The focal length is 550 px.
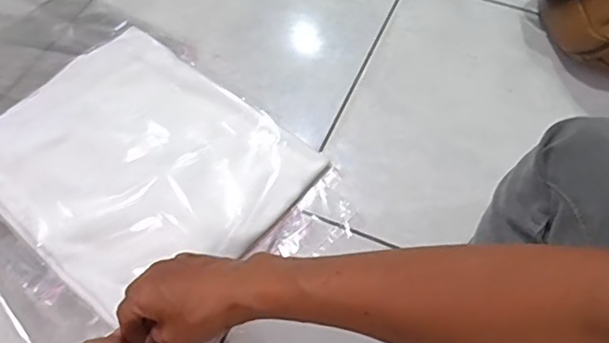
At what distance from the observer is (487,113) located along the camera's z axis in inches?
26.33

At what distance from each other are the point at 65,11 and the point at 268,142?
0.378 meters

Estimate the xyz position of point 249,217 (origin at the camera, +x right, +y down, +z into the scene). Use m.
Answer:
(-0.056, 0.047, 0.566)

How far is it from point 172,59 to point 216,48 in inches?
2.46

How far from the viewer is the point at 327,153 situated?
2.058ft

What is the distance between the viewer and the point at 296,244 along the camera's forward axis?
57.7cm

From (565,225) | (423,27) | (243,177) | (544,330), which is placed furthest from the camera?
(423,27)

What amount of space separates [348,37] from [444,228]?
11.77 inches

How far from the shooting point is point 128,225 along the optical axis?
1.858ft

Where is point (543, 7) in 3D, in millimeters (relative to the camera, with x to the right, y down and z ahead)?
(309, -212, 727)

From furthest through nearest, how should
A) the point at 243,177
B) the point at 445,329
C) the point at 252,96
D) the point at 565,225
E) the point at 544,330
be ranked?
1. the point at 252,96
2. the point at 243,177
3. the point at 565,225
4. the point at 445,329
5. the point at 544,330

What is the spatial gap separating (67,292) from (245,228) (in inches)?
7.39

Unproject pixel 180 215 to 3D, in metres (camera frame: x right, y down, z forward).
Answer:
(-0.129, 0.046, 0.570)

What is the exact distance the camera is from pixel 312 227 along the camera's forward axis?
1.920 feet

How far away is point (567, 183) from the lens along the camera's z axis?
43.3 cm

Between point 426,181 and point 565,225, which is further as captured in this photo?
point 426,181

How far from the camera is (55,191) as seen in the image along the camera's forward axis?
585mm

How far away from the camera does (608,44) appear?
2.049ft

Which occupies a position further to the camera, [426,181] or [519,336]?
[426,181]

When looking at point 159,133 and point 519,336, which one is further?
point 159,133

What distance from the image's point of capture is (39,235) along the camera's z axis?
56.1 cm

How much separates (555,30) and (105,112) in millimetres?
564

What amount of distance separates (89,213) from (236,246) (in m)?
0.161
